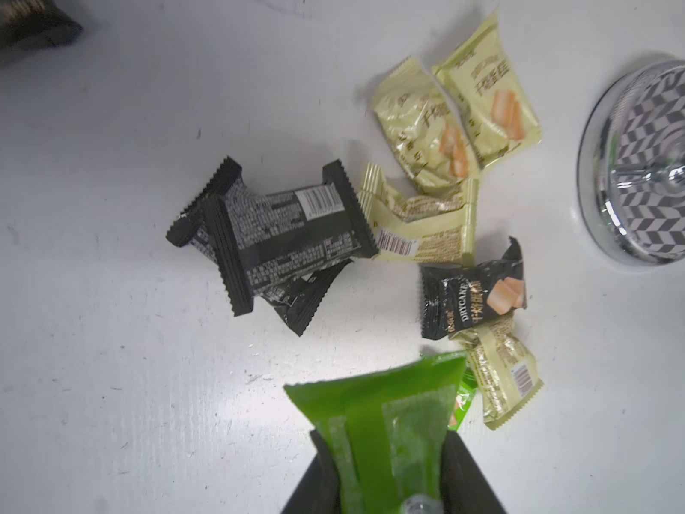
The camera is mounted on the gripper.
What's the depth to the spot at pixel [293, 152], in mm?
194 mm.
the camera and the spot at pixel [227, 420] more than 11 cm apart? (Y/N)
Y.
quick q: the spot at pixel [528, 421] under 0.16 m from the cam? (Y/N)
N.
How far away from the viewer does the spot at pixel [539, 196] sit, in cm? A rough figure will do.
22 cm.
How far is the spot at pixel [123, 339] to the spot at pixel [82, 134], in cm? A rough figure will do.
11 cm.
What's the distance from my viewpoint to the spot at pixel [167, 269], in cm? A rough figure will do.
19 cm.
